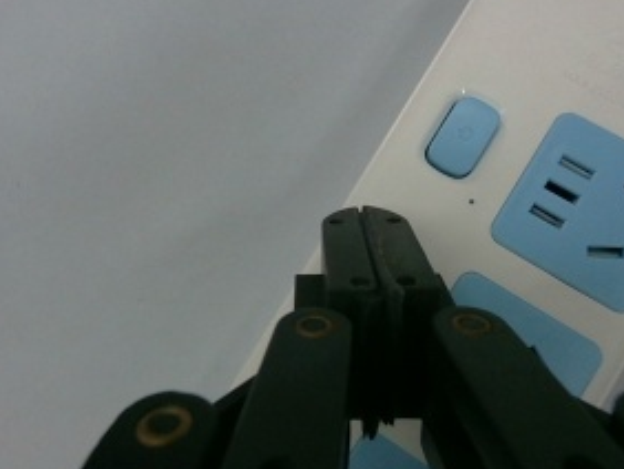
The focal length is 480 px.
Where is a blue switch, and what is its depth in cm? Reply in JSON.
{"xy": [468, 129], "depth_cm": 11.0}
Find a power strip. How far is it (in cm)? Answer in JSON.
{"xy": [591, 109], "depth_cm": 10.9}
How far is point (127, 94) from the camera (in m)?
0.160
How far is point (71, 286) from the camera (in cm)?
15.5
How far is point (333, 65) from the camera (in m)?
0.151
